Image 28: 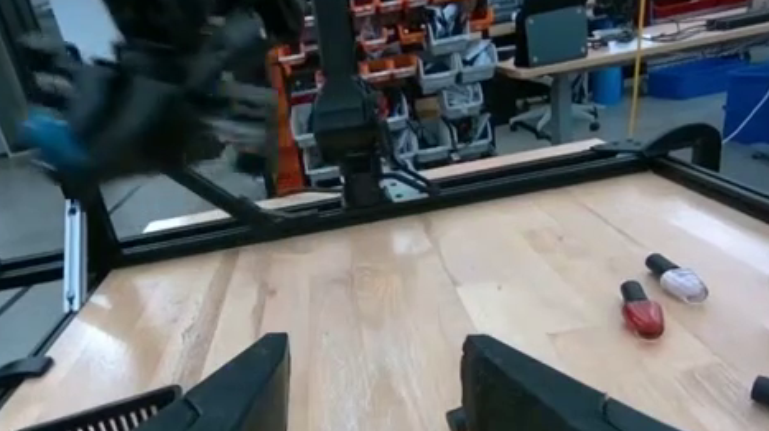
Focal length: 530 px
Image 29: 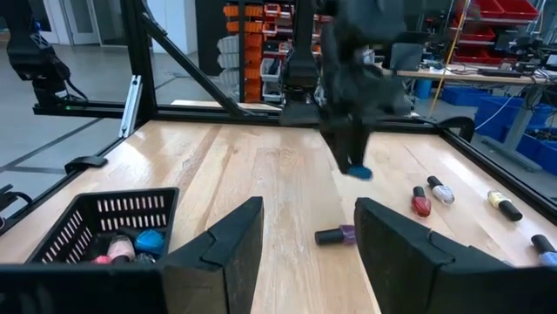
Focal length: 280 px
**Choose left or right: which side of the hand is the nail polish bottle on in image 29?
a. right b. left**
b. left

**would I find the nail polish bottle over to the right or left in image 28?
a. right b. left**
a. right

